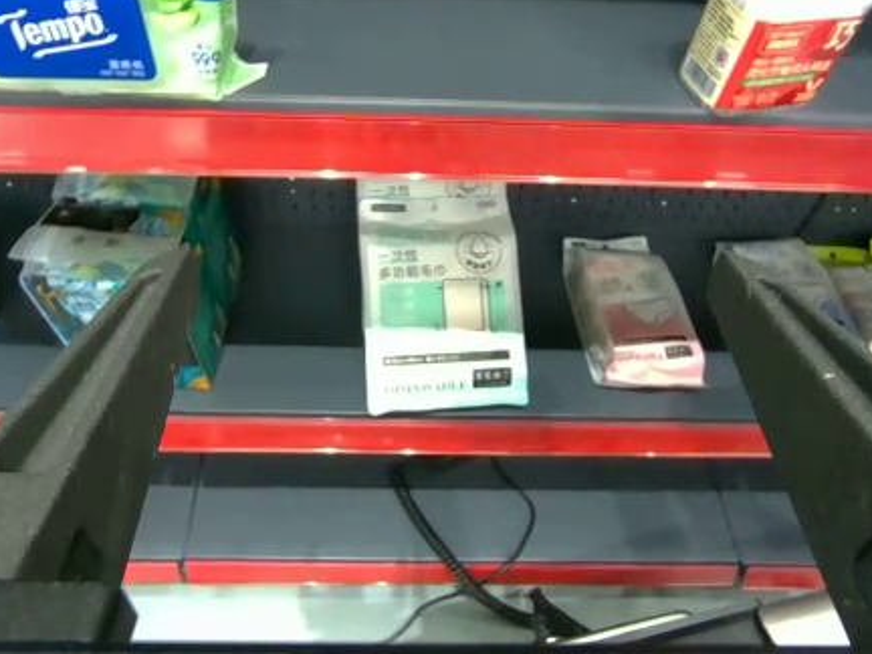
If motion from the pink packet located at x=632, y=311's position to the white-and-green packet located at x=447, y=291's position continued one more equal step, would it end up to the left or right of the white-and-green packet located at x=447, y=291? left
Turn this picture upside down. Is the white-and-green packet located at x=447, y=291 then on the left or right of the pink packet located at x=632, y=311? right
